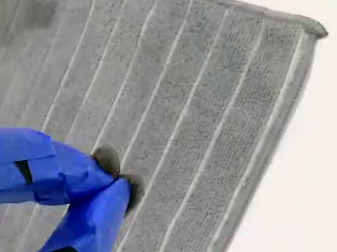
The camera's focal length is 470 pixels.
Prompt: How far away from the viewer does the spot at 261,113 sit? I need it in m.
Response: roughly 0.225 metres

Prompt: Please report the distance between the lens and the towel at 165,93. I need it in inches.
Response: roughly 9.9 inches

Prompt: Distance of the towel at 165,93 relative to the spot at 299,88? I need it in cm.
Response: roughly 7.0 centimetres

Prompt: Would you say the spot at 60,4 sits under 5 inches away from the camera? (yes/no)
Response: no

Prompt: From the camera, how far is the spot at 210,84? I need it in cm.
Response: roughly 24.0 centimetres

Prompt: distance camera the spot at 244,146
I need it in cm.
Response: roughly 22.6 centimetres

